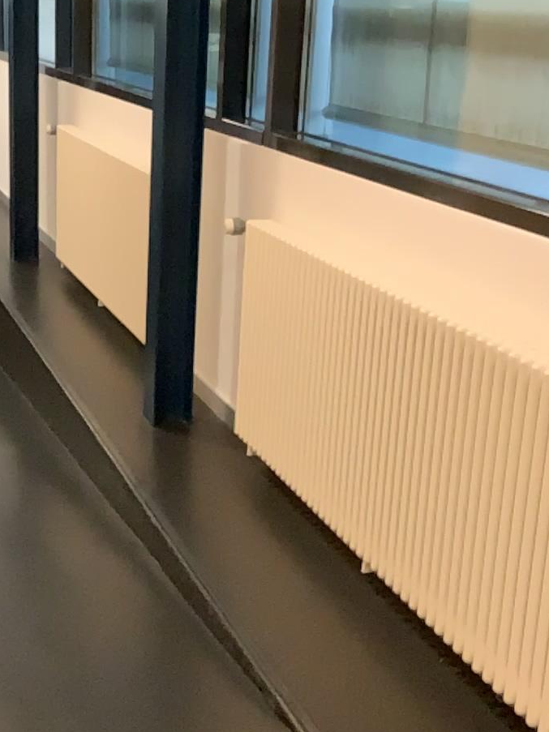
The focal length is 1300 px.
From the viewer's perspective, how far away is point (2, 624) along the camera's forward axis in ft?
11.3

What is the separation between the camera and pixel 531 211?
2981 millimetres

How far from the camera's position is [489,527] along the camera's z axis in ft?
9.37

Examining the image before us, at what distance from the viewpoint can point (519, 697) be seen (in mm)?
2725

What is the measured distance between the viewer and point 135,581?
3.81m

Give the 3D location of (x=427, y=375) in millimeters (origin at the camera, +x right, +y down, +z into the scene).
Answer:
(362, 23, 3105)

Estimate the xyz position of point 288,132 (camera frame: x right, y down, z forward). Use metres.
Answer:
(0.04, -0.79, 4.43)

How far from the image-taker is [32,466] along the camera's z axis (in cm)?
487

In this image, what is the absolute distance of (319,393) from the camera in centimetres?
377

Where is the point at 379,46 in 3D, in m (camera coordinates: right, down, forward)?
(0.32, -0.98, 4.03)

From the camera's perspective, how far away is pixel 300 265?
3.89 metres

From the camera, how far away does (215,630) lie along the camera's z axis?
338cm
